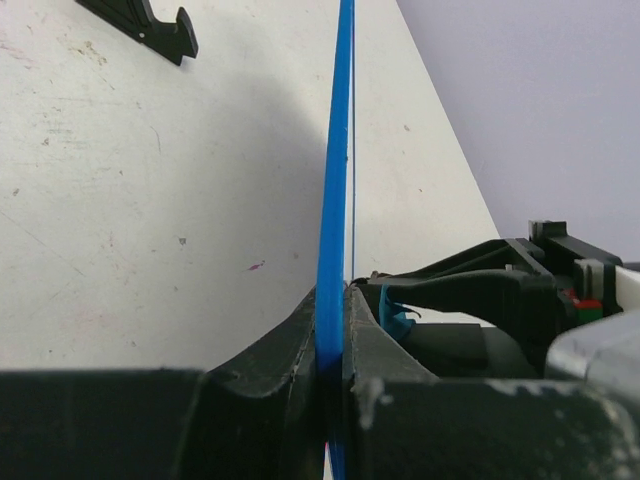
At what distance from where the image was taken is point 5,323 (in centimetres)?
19.5

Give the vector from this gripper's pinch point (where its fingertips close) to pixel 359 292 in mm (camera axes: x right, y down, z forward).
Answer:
(6, -2, -13)

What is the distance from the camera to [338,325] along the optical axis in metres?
0.10

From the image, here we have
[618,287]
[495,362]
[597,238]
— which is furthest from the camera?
[597,238]

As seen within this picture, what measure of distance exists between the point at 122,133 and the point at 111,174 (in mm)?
31

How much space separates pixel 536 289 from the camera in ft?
0.43

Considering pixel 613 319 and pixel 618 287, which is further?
pixel 618 287

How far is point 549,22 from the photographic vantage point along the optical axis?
0.63 meters

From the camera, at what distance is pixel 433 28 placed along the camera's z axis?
0.75 metres

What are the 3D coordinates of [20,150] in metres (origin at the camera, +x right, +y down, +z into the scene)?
(-0.148, -0.044, 0.226)

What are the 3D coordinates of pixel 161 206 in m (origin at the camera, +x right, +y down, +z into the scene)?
(-0.096, -0.020, 0.271)

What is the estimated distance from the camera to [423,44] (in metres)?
0.76

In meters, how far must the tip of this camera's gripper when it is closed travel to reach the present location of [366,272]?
0.25

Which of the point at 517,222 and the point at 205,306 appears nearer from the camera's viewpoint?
the point at 205,306

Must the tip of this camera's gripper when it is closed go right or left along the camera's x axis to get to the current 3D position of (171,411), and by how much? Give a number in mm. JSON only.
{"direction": "left", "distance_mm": 18}

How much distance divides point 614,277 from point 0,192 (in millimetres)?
258

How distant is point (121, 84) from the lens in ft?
0.92

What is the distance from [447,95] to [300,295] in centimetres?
56.9

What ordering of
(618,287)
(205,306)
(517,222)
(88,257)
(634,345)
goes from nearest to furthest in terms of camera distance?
1. (634,345)
2. (618,287)
3. (88,257)
4. (205,306)
5. (517,222)

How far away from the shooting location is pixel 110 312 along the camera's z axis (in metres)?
0.23

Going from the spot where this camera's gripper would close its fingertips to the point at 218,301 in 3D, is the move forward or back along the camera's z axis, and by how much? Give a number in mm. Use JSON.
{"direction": "forward", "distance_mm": 126}

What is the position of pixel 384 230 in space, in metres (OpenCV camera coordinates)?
(0.068, -0.010, 0.446)

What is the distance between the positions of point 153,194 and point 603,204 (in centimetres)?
64.7

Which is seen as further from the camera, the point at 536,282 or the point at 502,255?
the point at 502,255

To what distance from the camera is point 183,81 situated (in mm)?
321

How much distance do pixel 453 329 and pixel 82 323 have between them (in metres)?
0.18

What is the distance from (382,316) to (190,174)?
0.17m
